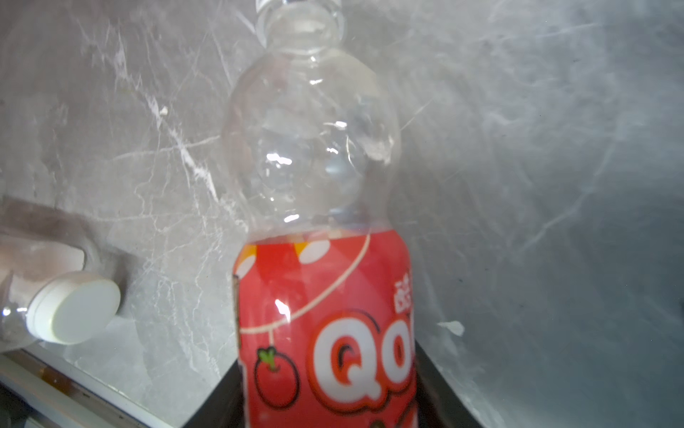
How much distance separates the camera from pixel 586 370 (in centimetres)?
12.1

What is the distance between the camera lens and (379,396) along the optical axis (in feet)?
0.187

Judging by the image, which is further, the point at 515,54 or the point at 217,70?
the point at 217,70

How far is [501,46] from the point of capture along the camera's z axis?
0.144 meters

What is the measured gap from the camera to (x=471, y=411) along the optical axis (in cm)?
12.9

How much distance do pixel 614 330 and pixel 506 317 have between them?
1.88 inches

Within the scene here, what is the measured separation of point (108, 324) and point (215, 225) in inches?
4.41

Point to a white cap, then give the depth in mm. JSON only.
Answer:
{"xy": [73, 306], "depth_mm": 149}

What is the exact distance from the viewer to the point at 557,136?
13.3 centimetres

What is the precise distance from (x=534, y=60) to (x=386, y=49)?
0.086 meters

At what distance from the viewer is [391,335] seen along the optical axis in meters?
0.060

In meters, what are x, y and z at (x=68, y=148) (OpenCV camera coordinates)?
(-0.229, -0.048, 0.207)

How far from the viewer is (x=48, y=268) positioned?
0.548 feet

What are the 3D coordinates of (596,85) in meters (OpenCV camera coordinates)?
(0.144, -0.063, 0.132)

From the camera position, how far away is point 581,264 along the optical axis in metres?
0.125

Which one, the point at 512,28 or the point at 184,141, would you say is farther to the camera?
the point at 184,141

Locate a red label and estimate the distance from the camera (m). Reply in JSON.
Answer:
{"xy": [299, 307], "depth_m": 0.057}

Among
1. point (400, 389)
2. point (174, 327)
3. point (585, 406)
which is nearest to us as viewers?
point (400, 389)

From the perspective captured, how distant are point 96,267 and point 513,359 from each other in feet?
0.957
